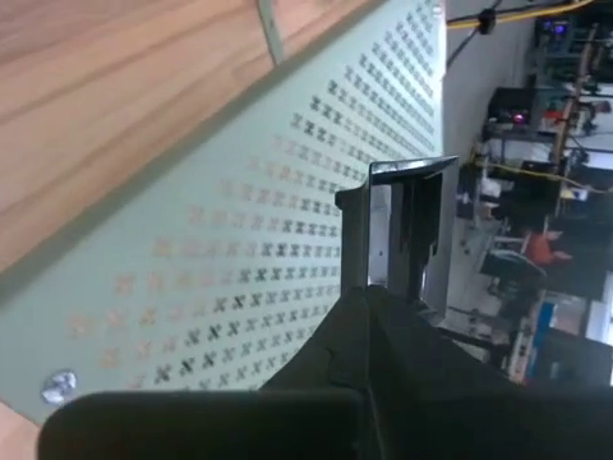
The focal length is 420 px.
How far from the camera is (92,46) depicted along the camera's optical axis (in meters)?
0.248

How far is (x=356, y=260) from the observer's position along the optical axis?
0.120 m

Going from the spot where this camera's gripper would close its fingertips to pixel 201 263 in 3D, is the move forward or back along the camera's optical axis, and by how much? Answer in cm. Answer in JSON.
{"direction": "forward", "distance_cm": 4.1}

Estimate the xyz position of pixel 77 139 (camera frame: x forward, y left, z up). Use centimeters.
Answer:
(25.1, 13.5, 5.3)

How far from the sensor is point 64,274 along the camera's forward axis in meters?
0.109

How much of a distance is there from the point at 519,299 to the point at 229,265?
431.9 cm

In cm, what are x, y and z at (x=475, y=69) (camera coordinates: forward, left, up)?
(382.2, -159.7, 150.9)

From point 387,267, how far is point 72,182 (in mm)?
209

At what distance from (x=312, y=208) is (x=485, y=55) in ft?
14.867

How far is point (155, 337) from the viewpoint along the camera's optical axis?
0.138 metres

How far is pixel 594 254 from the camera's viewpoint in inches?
150.02

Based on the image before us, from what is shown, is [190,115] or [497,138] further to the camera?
[497,138]

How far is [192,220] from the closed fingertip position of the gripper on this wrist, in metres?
0.067

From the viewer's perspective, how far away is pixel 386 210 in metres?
0.130

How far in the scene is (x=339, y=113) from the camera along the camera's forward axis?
0.202m

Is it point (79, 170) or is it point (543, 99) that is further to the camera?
point (543, 99)

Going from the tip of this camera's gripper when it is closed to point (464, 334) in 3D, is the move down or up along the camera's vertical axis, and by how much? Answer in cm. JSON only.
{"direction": "down", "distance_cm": 84.7}

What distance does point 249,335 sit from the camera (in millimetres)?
180

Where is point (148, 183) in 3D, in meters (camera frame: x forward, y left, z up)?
(0.126, 0.047, 0.014)

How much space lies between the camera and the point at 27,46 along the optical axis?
221mm

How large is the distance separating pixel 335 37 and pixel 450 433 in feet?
0.589

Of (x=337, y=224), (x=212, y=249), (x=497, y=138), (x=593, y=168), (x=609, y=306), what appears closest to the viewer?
(x=212, y=249)

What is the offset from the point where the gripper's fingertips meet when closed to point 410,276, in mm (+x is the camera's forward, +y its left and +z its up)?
(34, -20, 3)

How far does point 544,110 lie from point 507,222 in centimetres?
151.9

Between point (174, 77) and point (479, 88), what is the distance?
4428mm

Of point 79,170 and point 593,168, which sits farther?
point 593,168

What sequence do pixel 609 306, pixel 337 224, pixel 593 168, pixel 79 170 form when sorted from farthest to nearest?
pixel 593 168, pixel 609 306, pixel 79 170, pixel 337 224
